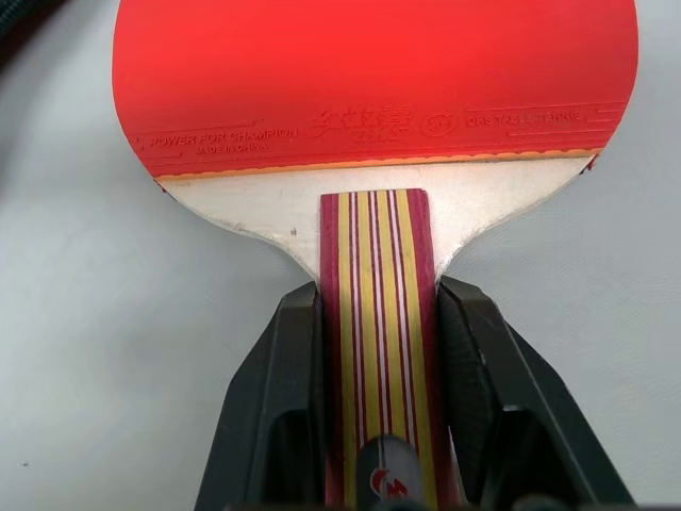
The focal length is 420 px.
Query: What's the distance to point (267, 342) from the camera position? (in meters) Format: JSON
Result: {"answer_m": 0.069}
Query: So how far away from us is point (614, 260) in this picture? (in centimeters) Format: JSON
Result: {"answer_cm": 11.6}
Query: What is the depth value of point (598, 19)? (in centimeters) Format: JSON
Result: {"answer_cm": 10.4}
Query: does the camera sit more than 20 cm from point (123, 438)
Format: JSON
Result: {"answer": false}
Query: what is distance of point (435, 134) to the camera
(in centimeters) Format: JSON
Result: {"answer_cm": 10.1}
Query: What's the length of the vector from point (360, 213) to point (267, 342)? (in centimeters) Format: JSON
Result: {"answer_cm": 3.8}
